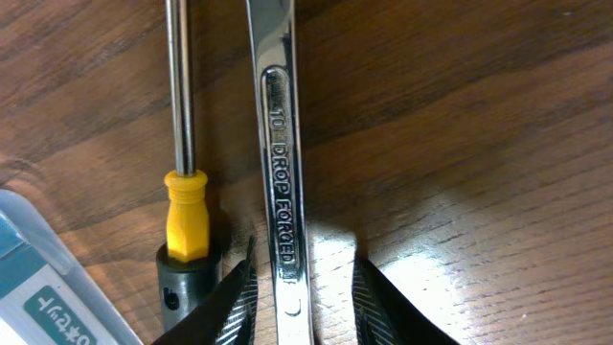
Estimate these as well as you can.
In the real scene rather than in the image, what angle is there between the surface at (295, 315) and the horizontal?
~6°
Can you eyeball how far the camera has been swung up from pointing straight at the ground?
~24°
